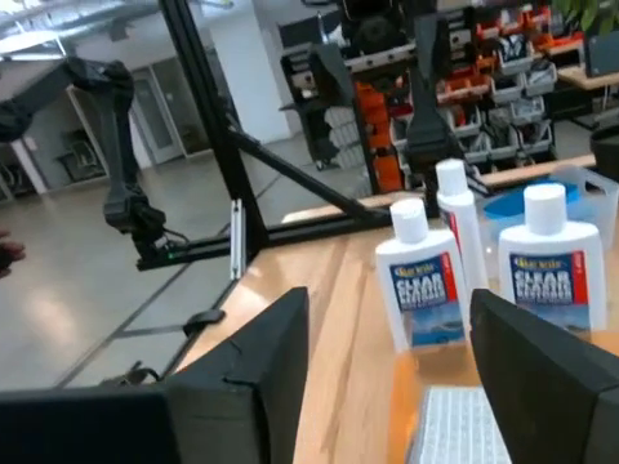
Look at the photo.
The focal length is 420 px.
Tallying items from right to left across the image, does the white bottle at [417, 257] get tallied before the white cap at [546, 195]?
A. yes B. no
B.

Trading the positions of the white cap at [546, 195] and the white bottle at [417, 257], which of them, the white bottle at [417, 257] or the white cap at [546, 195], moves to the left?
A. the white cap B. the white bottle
A.

